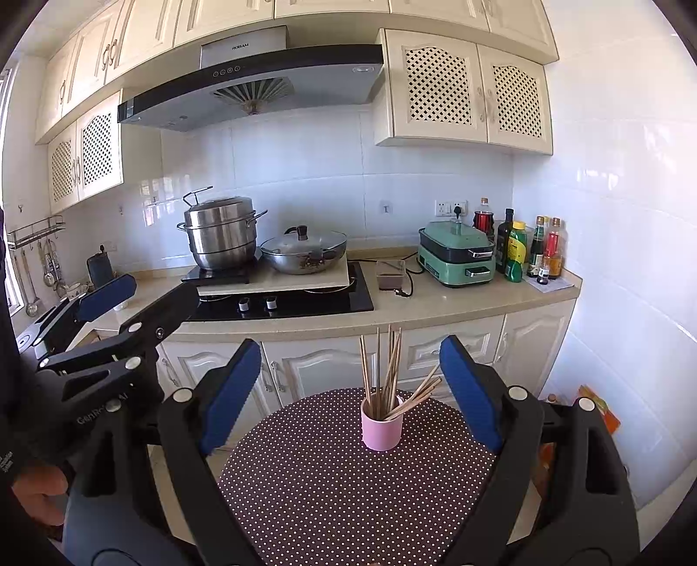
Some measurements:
Find a dotted round worktop and give the pixel. Answer "N/A" if you can't see it.
(314,479)
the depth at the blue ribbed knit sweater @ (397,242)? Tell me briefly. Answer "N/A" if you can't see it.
N/A
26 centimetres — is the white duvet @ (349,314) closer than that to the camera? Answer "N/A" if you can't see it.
N/A
What's the camera depth reading for the spot at (351,303)? Tell me briefly.
The depth is 84.3 centimetres.
How far back from the lens is the spot at (400,255)? Tell me briefly.
Roughly 123.1 centimetres.
